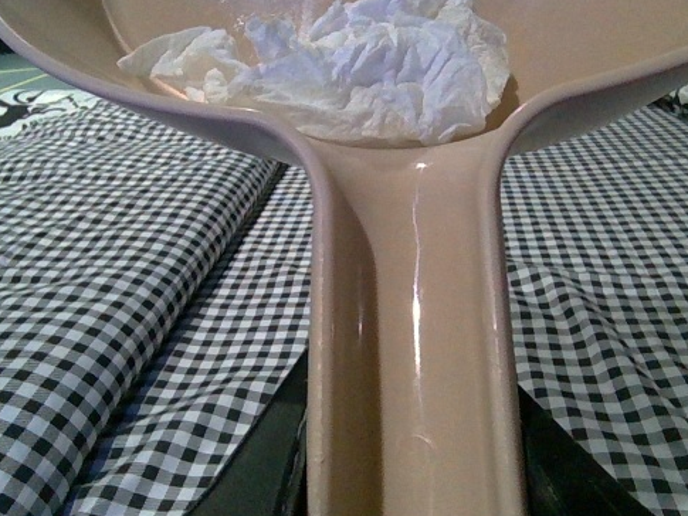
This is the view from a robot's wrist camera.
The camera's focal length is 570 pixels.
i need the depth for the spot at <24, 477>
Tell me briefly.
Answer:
From where the picture was taken, the spot at <24, 477> is about 36.2 centimeters away.
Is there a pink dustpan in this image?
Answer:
yep
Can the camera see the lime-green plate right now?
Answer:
nope
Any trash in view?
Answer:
yep
